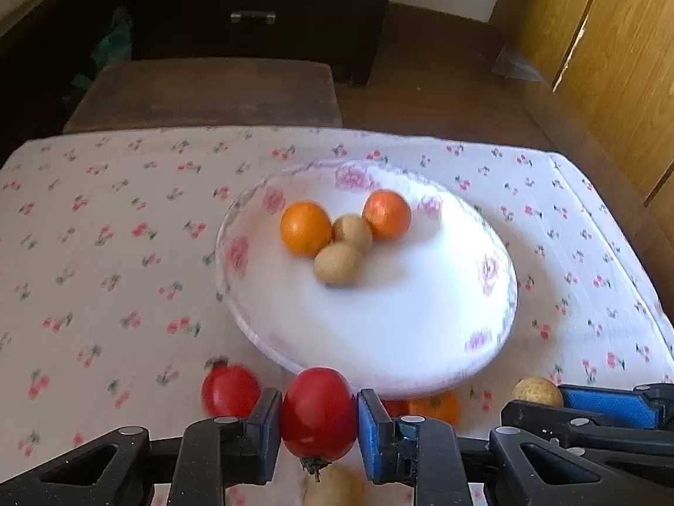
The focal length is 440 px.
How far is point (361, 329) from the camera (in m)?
0.26
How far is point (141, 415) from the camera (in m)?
0.21
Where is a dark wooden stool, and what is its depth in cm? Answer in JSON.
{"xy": [162, 91], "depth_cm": 40.1}
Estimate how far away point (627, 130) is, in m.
0.69
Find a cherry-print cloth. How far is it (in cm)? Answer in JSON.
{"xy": [74, 316], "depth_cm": 23.7}
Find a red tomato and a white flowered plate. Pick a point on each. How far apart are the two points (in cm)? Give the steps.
Red tomato: pixel (318, 409), depth ~ 14.0 cm
White flowered plate: pixel (429, 313), depth ~ 27.0 cm
Gap across the image ~ 7.3 cm
Depth gap = 27.0 - 14.0 = 13.0 cm
Distance = sqrt(gap across the image**2 + depth gap**2) = sqrt(7.3**2 + 13.0**2) = 14.9 cm
